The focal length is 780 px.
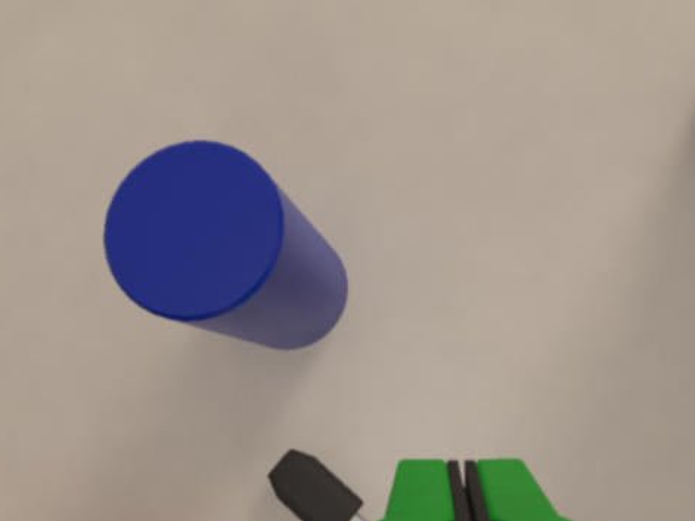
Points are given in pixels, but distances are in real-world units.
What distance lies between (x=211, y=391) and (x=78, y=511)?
50 mm

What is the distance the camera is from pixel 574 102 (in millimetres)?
227

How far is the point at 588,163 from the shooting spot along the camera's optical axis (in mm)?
223

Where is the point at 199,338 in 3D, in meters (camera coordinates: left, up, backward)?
(0.043, -0.023, -0.231)

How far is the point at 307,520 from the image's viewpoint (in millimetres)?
207

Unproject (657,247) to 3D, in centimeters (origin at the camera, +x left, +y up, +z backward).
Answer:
(-8.8, 0.4, -21.5)

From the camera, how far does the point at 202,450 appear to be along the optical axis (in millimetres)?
225

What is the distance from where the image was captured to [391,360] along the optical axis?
221mm

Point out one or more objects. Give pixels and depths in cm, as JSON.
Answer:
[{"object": "cylinder", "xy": [222, 248], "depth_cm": 14.7}, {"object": "plug", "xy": [316, 496], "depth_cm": 20.7}]

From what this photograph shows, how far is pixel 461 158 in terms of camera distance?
0.229m

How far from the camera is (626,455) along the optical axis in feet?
0.679

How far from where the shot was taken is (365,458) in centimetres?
21.7
